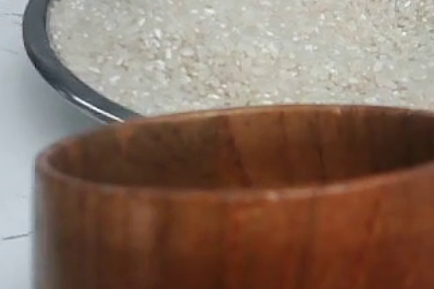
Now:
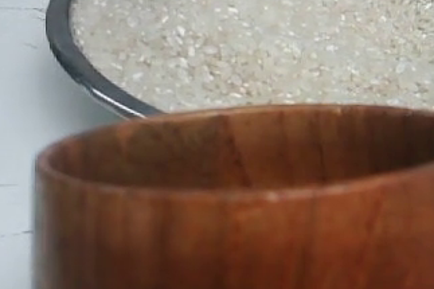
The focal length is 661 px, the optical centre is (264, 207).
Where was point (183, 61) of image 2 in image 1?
[160, 63]
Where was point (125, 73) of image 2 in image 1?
[102, 76]
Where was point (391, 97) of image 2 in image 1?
[369, 95]
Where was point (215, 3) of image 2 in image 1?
[192, 4]
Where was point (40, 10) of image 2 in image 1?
[19, 15]
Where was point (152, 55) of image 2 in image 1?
[129, 58]
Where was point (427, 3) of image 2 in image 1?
[407, 0]
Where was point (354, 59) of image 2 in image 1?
[333, 58]
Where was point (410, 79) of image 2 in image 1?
[388, 77]
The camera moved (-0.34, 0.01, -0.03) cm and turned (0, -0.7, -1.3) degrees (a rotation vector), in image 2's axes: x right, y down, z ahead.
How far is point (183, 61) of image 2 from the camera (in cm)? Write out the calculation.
In image 1: (160, 63)
Lens distortion: small
Without the rotation = (160, 63) rotated by (0, 0.7, 1.3) degrees = (172, 61)
Parallax in x = 172 - 183 = -11 px
Pixels from centre = 172 - 264 = -92 px
Depth = (focal length * move right - pixels from centre * move ahead) / parallax = (661 * (-0.34) - (-92) * (-0.03)) / (-11) = (-224.74 - 2.76) / (-11) = -227.5 / (-11) = 20.7 cm
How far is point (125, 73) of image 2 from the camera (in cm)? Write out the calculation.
In image 1: (102, 76)
Lens distortion: small
Without the rotation = (102, 76) rotated by (0, 0.7, 1.3) degrees = (114, 73)
Parallax in x = 114 - 125 = -11 px
Pixels from centre = 114 - 264 = -150 px
Depth = (focal length * move right - pixels from centre * move ahead) / parallax = (661 * (-0.34) - (-150) * (-0.03)) / (-11) = (-224.74 - 4.5) / (-11) = -229.24 / (-11) = 20.8 cm
